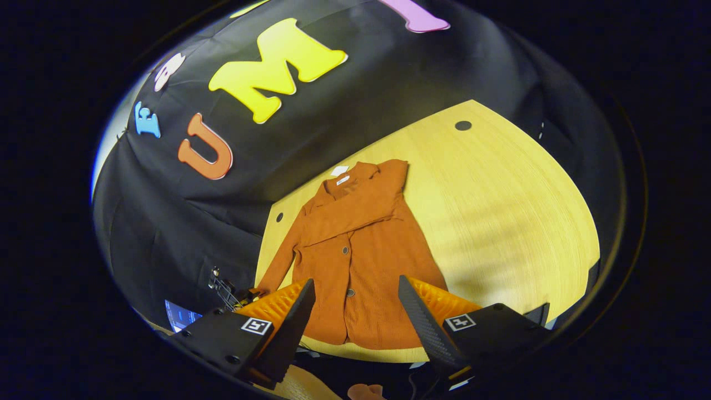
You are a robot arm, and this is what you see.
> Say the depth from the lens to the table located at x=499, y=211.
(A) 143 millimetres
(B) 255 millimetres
B
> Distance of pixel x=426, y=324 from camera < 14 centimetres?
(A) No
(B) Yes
B
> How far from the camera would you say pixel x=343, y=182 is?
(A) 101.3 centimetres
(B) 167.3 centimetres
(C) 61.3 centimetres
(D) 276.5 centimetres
C
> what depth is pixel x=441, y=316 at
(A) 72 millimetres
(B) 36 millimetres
A
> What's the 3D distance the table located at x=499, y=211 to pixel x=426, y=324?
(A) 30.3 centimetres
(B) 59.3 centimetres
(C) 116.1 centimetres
A
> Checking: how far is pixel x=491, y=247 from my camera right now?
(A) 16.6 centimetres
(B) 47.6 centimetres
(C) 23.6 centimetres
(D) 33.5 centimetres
C
